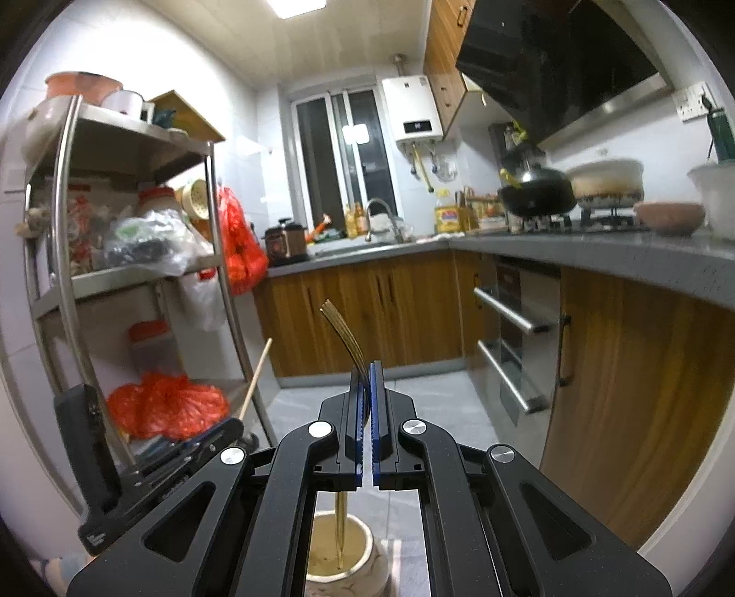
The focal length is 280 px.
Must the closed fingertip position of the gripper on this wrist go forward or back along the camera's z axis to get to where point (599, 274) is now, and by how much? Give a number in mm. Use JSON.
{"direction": "forward", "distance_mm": 190}

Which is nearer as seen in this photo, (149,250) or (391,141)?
(149,250)

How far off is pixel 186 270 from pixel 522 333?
2.971 ft

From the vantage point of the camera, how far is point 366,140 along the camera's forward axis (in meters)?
2.039

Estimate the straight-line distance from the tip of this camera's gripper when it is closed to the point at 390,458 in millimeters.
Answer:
57

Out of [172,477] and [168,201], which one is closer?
[172,477]

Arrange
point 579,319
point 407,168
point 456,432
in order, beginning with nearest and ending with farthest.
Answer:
point 579,319, point 456,432, point 407,168

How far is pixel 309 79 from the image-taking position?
1.827m

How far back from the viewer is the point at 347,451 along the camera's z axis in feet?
0.249

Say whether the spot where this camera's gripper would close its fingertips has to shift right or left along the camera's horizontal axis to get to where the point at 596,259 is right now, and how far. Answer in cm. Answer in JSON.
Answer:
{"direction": "right", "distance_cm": 31.2}

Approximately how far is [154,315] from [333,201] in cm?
167.0

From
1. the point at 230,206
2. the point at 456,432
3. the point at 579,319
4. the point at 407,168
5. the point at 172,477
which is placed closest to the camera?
the point at 172,477

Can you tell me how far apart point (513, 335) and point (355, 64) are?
2.355m

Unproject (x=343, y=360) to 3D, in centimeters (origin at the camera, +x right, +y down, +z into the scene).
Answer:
(-14.7, 34.2, 169.3)

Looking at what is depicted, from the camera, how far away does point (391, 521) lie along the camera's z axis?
0.715 metres

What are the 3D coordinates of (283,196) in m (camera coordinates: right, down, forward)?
(-0.626, -0.795, 1.930)

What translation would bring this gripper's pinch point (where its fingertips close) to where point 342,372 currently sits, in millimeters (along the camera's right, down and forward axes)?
(-160, 386, 1584)

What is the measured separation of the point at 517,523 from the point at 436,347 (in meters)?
1.633

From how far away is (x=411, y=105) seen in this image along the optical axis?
165.9 centimetres

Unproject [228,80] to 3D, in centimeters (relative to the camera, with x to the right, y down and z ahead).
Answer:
(-98.0, -157.2, 133.3)

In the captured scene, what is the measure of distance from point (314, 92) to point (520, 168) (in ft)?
5.966

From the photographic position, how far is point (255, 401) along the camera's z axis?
892mm

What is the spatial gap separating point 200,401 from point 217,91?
1812 mm

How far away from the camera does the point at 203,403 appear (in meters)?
0.632

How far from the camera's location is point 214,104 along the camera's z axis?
1.234m

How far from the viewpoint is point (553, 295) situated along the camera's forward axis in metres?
0.480

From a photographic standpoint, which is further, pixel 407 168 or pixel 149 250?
pixel 407 168
